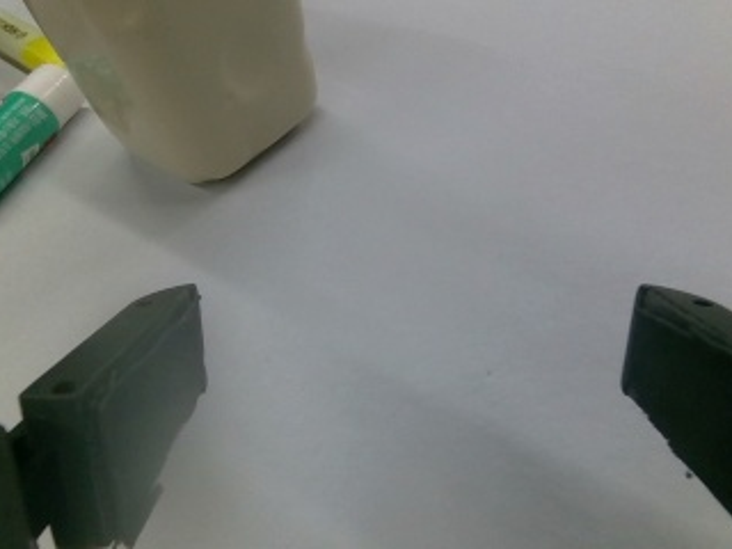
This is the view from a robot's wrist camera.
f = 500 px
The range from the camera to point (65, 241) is 0.203 m.
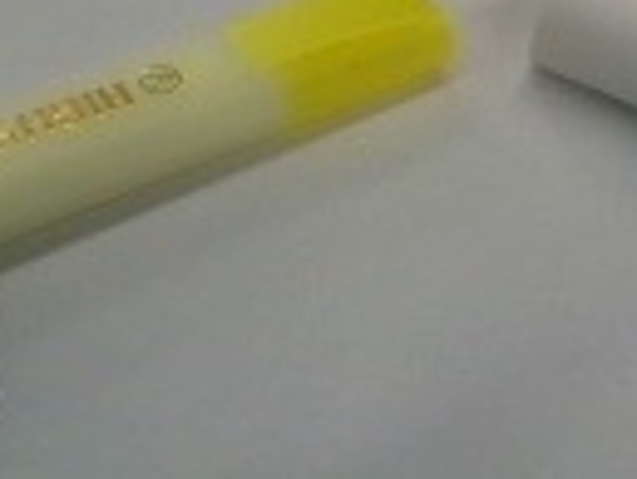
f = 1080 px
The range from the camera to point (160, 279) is 0.176 m.
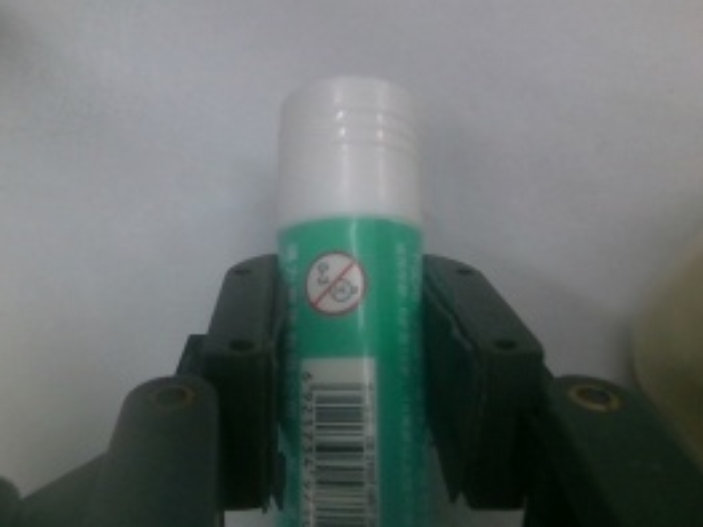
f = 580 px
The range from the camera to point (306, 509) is 0.071 m.
